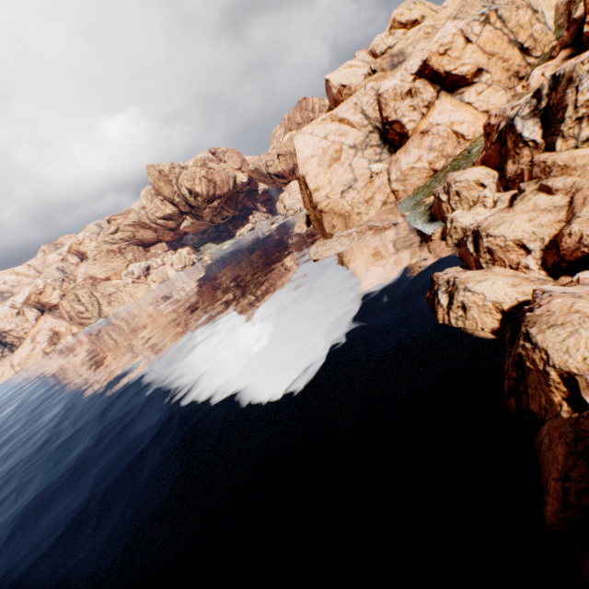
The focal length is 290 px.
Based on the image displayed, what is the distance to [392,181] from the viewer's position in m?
50.0

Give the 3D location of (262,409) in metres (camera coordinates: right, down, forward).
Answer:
(-2.13, 7.68, 19.75)

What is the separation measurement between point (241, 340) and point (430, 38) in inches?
2514

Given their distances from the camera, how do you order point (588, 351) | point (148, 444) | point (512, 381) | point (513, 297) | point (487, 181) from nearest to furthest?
point (588, 351), point (512, 381), point (513, 297), point (148, 444), point (487, 181)

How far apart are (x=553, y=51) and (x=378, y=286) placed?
49417 millimetres

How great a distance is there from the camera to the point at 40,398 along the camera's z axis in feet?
179

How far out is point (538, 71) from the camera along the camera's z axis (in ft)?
139

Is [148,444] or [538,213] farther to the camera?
[148,444]

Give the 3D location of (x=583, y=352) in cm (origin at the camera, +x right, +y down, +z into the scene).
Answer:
(840, 170, 855)

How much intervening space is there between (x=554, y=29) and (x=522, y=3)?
9.36m

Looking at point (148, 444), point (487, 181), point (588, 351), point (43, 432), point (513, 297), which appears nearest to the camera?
point (588, 351)

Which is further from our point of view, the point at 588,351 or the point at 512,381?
the point at 512,381

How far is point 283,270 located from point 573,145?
36.5 meters

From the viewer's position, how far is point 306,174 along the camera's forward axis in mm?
58375

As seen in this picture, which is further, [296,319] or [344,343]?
[296,319]

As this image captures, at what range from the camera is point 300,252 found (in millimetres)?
54469

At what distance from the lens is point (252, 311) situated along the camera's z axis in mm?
38438

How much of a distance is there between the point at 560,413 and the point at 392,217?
39648mm

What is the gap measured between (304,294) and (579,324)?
26688 millimetres

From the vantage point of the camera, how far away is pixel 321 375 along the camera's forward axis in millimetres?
19766

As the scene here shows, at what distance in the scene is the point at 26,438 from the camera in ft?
126

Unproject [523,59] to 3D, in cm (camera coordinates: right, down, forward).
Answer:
(3628, -3730, 4672)

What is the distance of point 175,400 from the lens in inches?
1064
